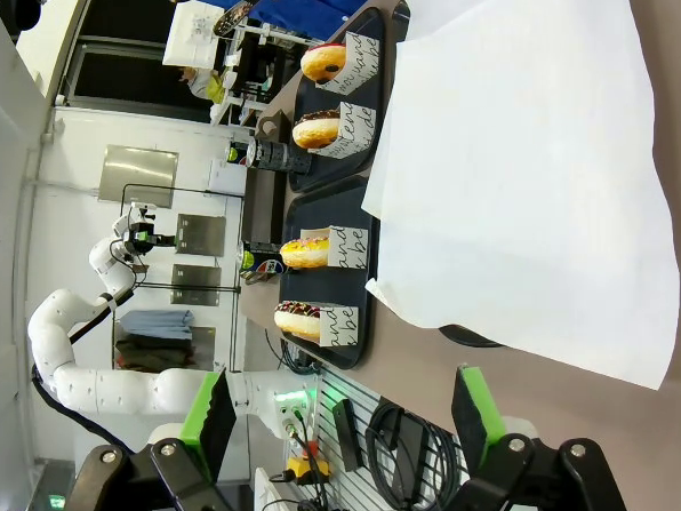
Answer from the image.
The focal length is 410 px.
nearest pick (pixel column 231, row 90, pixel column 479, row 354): pixel column 479, row 354
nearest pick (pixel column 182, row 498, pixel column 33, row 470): pixel column 182, row 498
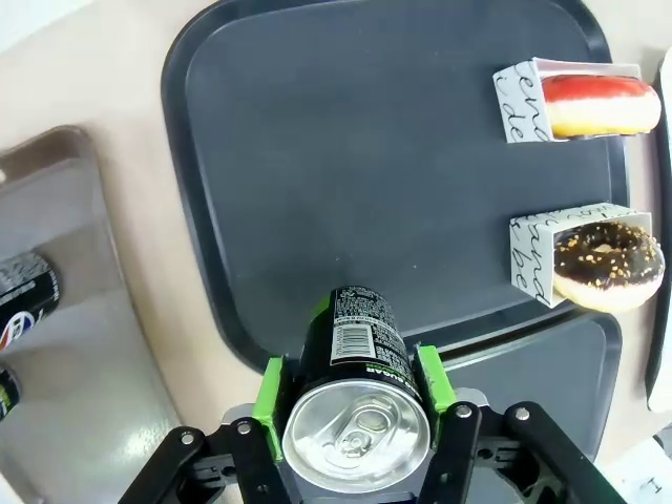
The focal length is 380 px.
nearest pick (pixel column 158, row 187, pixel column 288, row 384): pixel column 288, row 384
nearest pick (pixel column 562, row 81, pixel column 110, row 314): pixel column 562, row 81
